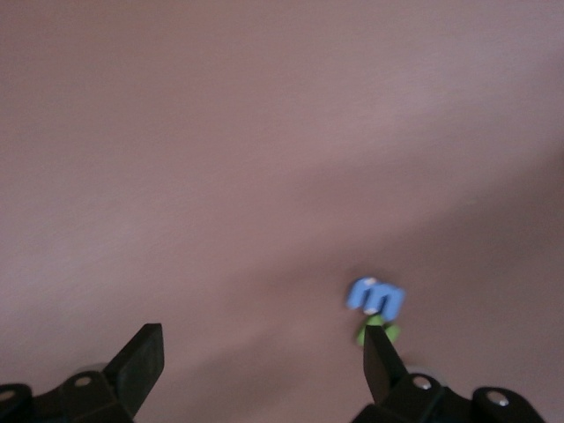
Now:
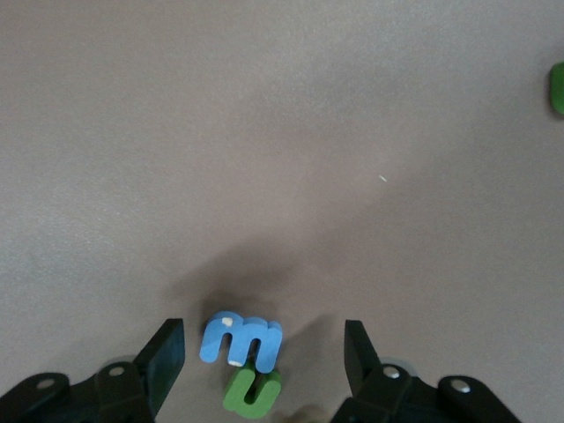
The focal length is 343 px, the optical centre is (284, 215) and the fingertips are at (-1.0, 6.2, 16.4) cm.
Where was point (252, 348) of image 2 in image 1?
[381, 303]
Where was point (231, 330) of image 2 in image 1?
[369, 288]
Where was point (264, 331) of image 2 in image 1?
[392, 291]
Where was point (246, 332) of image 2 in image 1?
[379, 291]
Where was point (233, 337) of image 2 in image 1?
[370, 293]
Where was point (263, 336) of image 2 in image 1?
[391, 294]
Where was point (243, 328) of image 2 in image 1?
[378, 287]
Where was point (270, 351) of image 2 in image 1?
[396, 304]
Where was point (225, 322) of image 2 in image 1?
[366, 282]
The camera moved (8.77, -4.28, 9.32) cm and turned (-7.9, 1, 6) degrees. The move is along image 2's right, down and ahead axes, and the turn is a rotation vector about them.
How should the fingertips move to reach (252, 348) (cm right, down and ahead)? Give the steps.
Same point in image 1: (381, 303)
Lens distortion: small
Corrected for the turn = (381, 303) rotated by (7.9, -1, -6) degrees = (378, 244)
Parallax in x = 378 - 252 = 126 px
Pixels from centre = 378 - 284 = 94 px
Depth = (focal length * move right - pixels from centre * move ahead) / parallax = (343 * 8.77 - 94 * 9.32) / 126 = (3008.11 - 876.08) / 126 = 2132.03 / 126 = 16.9 cm
Right of the camera = (x - centre x) * depth / focal length = (252 - 284) * 16.9 / 343 = -1.6 cm
Down from the camera = (y - centre y) * depth / focal length = (348 - 215) * 16.9 / 343 = 6.6 cm
From the fingertips = (right, down, depth) - fingertips = (-1.6, 6.6, 16.9) - (-1.0, 6.2, 16.4) = (-0.6, 0.4, 0.5) cm
Is that point where the fingertips would close? yes
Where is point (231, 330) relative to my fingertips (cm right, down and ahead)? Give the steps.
Same point in image 1: (369, 288)
Lens distortion: small
Corrected for the turn = (369, 288) rotated by (7.9, -1, -6) degrees = (366, 231)
Parallax in x = 366 - 231 = 135 px
Pixels from centre = 366 - 284 = 82 px
Depth = (focal length * move right - pixels from centre * move ahead) / parallax = (343 * 8.77 - 82 * 9.32) / 135 = (3008.11 - 764.24) / 135 = 2243.87 / 135 = 16.6 cm
Right of the camera = (x - centre x) * depth / focal length = (231 - 284) * 16.6 / 343 = -2.6 cm
Down from the camera = (y - centre y) * depth / focal length = (330 - 215) * 16.6 / 343 = 5.6 cm
From the fingertips = (right, down, depth) - fingertips = (-2.6, 5.6, 16.6) - (-1.0, 6.2, 16.4) = (-1.6, -0.6, 0.2) cm
Is that point where the fingertips would close? yes
